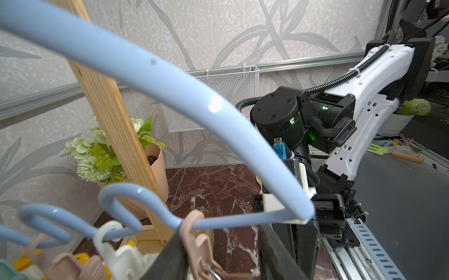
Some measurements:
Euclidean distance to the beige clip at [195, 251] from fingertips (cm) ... 2.1
